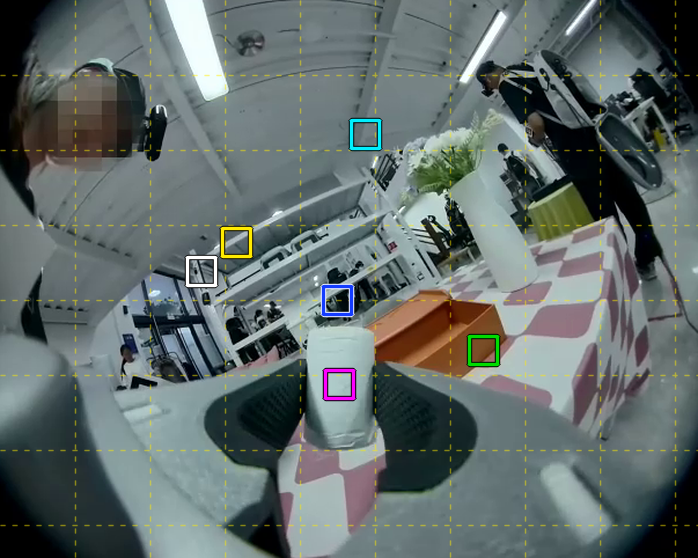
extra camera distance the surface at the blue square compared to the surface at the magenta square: 2.90m.
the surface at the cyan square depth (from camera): 2.11m.
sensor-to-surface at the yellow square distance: 1.43m.
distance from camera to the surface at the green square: 0.19m.
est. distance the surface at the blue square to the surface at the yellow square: 1.90m.
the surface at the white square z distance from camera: 1.31m.
